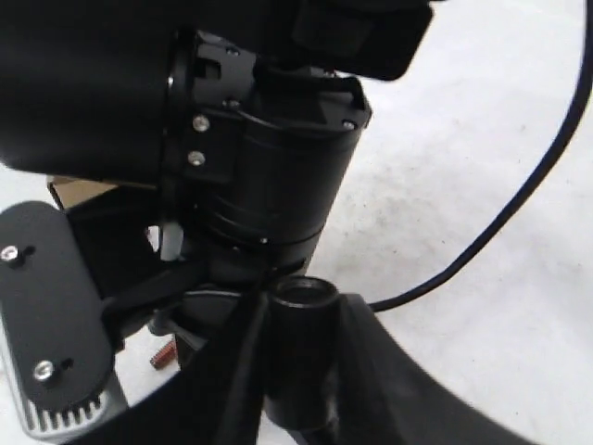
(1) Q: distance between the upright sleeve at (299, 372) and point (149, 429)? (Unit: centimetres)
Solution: 5
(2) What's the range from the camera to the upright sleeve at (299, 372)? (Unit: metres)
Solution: 0.11
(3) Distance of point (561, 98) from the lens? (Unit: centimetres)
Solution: 55
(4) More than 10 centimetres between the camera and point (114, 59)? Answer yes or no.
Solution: Yes.
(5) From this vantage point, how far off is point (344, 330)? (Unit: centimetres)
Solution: 10
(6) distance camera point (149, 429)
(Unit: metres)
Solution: 0.06
